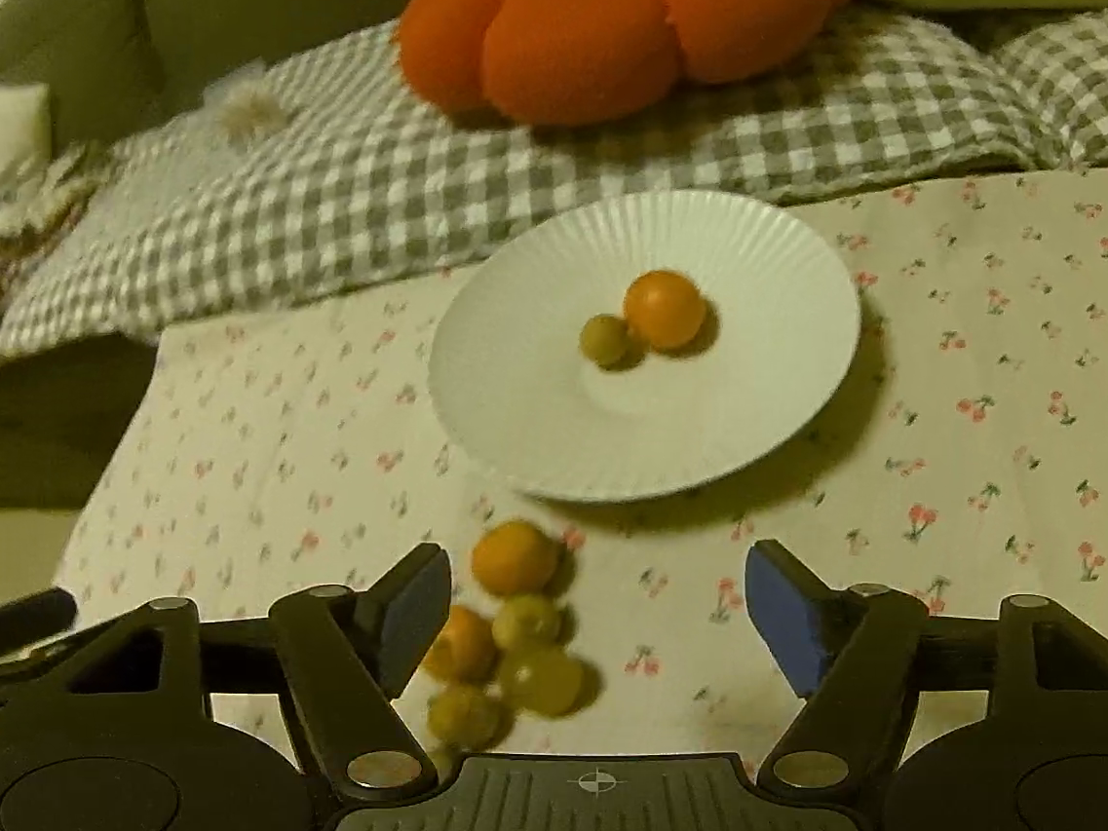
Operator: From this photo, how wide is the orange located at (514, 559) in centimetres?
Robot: 3.3
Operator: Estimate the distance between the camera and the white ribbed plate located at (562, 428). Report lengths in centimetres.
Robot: 34.6
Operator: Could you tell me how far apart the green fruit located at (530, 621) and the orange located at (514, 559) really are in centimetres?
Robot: 2.7
